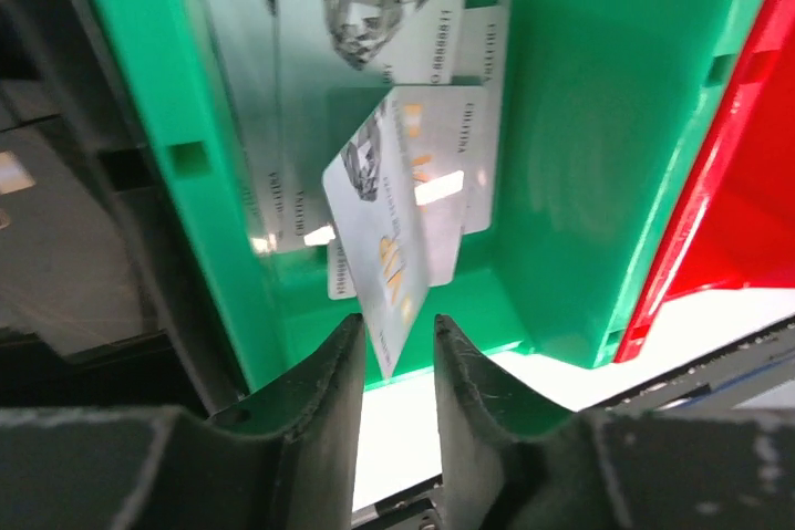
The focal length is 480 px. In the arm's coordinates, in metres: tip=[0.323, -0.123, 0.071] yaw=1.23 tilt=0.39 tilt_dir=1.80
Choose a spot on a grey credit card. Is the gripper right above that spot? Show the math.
Grey credit card: at (367, 177)
Where the gripper would land: (389, 305)
Gap right in the picture ≈ -0.003 m
Gap up in the picture ≈ 0.042 m
Picture right, in the arm's axes = (cos(yaw), sin(yaw)) = (cos(1.23), sin(1.23)) = (0.334, 0.942)
Picture up, in the arm's axes = (-sin(yaw), cos(yaw)) = (-0.942, 0.334)
Move = gap right × picture right + gap up × picture up = -0.003 × (0.334, 0.942) + 0.042 × (-0.942, 0.334) = (-0.041, 0.011) m
Target = tip + move = (0.323, -0.123) + (-0.041, 0.011) = (0.282, -0.112) m
Length of the move = √((-0.041)² + 0.011²) = 0.042 m
Lined up (within 0.02 m)? 0.042 ≥ 0.02, so no
